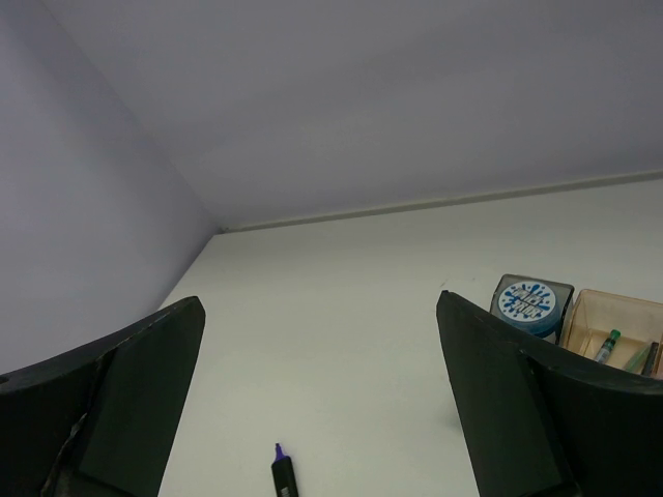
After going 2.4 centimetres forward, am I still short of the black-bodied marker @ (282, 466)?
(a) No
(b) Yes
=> b
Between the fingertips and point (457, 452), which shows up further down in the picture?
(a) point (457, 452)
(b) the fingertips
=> a
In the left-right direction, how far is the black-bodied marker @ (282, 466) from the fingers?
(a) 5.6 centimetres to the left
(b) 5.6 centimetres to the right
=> a
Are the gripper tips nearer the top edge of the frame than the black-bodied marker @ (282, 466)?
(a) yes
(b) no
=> a
